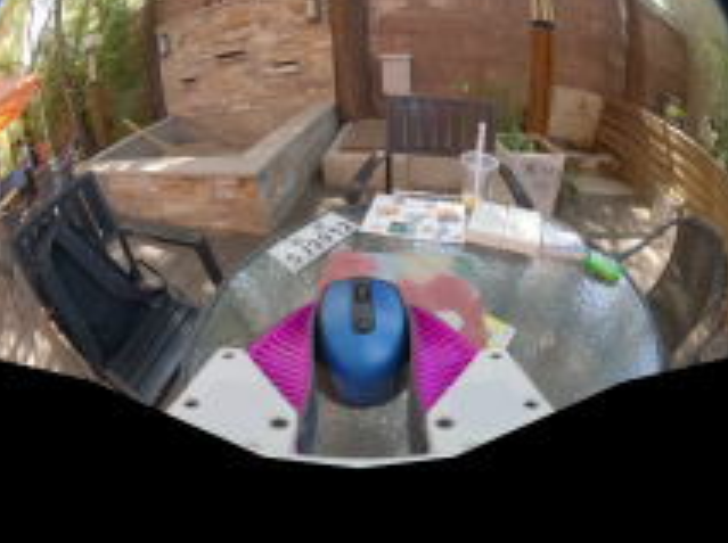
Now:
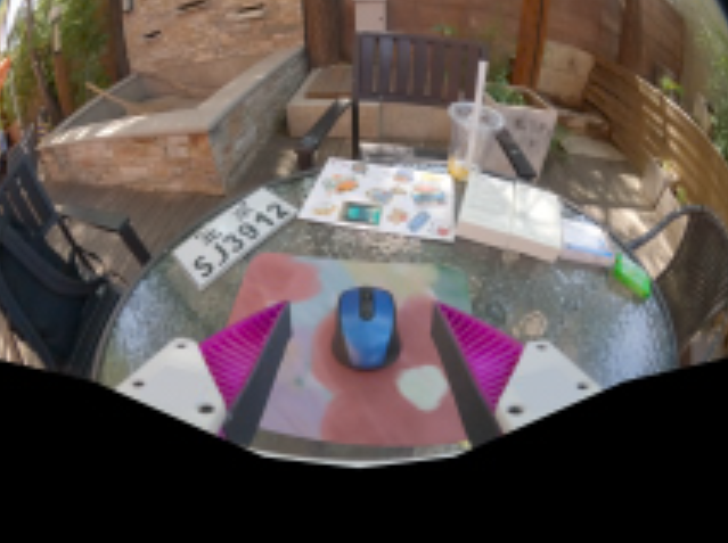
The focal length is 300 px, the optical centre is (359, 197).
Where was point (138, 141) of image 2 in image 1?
[185, 180]
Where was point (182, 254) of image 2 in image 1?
[276, 252]
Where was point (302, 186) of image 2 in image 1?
[356, 213]
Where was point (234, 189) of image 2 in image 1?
[275, 230]
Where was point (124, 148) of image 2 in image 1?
[170, 185]
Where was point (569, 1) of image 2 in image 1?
[577, 44]
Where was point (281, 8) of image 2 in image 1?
[315, 64]
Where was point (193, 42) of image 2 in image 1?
[229, 92]
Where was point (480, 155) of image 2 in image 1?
[483, 188]
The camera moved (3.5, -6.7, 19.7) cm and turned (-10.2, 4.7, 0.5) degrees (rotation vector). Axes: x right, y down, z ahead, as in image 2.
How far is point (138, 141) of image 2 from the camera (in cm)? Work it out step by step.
Same point in image 1: (185, 180)
Lens distortion: too large to triangulate
Depth ≈ 143.6 cm
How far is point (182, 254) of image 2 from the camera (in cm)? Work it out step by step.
Same point in image 1: (276, 252)
Lens distortion: too large to triangulate
Depth ≈ 34.6 cm
